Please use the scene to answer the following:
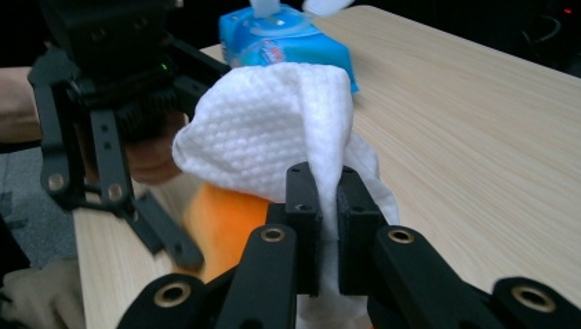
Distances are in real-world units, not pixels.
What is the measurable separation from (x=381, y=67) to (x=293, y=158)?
0.39 m

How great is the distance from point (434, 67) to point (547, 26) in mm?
1546

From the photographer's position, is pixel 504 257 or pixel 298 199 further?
pixel 504 257

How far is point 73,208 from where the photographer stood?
12.4 centimetres

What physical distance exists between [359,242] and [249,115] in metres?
0.06

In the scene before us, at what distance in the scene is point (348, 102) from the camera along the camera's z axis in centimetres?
10.0

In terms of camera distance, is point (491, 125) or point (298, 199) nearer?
point (298, 199)

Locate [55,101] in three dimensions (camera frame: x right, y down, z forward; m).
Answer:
(-0.108, -0.029, 0.137)

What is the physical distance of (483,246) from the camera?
9.09 inches

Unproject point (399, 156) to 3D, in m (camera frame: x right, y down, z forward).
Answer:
(0.112, -0.008, 0.307)

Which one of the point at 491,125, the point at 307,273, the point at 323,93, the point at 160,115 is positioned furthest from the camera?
the point at 491,125

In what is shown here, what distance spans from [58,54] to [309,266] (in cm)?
16.1

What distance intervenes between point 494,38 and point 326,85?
179.8 cm

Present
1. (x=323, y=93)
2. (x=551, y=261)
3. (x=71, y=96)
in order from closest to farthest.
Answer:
(x=323, y=93) → (x=71, y=96) → (x=551, y=261)

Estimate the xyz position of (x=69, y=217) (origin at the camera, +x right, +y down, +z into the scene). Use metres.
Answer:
(-0.837, 0.202, 1.127)

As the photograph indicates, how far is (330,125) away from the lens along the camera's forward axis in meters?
0.10

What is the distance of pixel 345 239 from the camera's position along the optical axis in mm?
75

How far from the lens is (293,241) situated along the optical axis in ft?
0.21

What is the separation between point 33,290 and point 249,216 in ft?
1.03

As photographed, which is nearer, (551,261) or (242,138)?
(242,138)

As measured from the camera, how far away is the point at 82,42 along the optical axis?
0.416ft

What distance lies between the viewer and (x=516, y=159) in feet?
0.97

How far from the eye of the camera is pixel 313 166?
9.2 centimetres
